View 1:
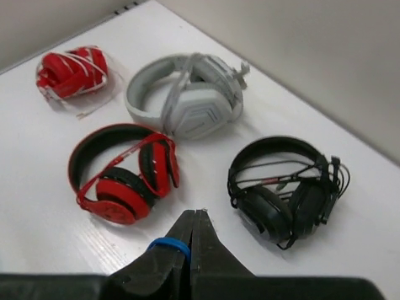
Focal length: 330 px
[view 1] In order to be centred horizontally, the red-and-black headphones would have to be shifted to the right.
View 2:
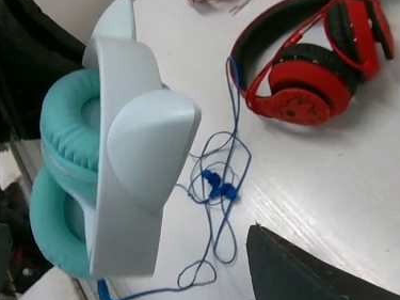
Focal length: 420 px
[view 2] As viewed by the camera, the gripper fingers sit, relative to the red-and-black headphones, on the left.
